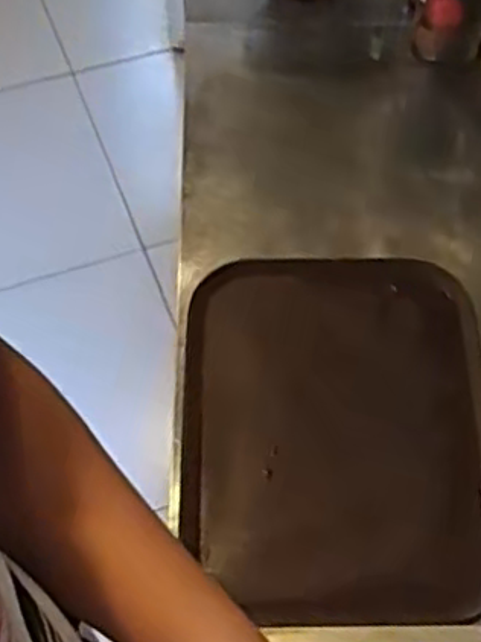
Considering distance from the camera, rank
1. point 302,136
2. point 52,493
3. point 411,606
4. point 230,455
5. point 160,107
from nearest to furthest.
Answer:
point 52,493
point 411,606
point 230,455
point 302,136
point 160,107

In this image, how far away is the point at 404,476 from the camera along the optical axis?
862 millimetres

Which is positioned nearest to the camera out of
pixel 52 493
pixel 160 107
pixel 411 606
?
pixel 52 493

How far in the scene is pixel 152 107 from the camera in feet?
7.26

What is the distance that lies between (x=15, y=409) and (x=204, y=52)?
0.85 meters

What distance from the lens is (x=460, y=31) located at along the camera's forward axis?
1.19 metres

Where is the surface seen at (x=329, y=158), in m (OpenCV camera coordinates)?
(0.116, -0.208, 1.174)

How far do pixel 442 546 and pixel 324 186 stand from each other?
52.4 centimetres

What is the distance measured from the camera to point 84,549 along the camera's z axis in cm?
47.9

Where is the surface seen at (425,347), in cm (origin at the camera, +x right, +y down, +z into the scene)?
(19.2, 2.8, 92.7)

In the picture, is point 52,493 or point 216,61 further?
point 216,61

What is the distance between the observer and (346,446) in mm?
882

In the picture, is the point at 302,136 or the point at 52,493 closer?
the point at 52,493

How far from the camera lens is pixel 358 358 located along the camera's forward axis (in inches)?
36.54

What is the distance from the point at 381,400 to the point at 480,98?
1.679 ft

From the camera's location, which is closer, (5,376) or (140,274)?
(5,376)

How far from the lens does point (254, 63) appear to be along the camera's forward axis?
1.17 metres

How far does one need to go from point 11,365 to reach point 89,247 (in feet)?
4.92

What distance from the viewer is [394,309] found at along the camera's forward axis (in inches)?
37.63

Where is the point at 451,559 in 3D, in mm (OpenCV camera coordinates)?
(192, 217, 802)

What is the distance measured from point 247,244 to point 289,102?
219 millimetres

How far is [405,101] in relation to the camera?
1.29m

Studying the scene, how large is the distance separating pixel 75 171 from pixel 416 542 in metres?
1.41
